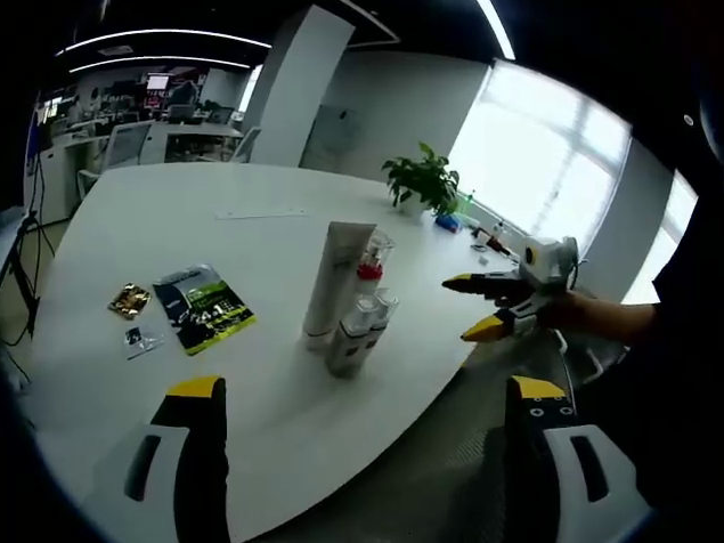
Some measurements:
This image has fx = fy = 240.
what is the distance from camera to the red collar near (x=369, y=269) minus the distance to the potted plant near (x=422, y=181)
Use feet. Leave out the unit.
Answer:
-2.4
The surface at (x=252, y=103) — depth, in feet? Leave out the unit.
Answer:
7.7
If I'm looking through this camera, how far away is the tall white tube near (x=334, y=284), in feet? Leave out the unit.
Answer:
0.9
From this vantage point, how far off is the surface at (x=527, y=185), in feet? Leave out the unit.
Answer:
6.2
